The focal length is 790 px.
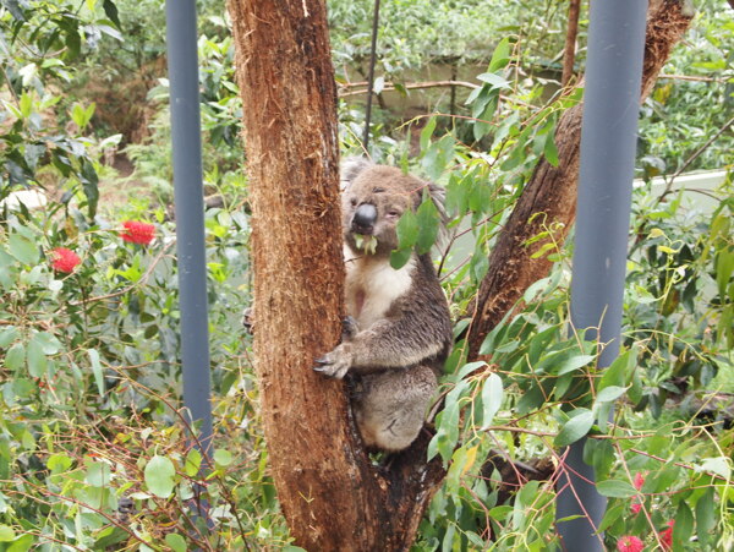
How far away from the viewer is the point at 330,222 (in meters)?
1.56

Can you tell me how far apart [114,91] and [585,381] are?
613 cm

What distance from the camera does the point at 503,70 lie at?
5.88ft

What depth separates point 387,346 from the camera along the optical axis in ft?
6.33

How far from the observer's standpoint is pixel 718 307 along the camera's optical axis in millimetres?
2314

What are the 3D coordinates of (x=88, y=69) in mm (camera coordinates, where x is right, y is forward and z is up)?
(-2280, 6504, 1694)

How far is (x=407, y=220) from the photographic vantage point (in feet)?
5.33

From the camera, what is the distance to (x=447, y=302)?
2146mm

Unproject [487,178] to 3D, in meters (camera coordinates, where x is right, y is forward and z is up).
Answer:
(0.26, 1.71, 0.21)

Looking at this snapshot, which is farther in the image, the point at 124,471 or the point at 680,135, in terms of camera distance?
the point at 680,135

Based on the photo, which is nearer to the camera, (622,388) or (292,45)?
(622,388)

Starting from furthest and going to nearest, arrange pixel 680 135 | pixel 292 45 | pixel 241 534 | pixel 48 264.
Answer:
pixel 680 135, pixel 48 264, pixel 241 534, pixel 292 45

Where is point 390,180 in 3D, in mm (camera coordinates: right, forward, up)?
(63, 2109, 254)

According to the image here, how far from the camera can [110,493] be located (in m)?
1.52

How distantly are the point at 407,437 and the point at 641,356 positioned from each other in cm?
102

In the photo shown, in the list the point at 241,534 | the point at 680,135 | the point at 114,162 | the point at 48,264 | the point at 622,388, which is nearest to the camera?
the point at 622,388

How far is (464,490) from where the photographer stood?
79.3 inches

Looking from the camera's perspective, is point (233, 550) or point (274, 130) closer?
point (274, 130)

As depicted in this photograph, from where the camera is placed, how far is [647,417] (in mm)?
4051

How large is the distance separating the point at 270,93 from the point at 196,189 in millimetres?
444

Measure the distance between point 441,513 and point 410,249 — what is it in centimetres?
72

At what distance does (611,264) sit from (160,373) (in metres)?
1.80

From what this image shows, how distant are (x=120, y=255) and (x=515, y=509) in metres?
1.79
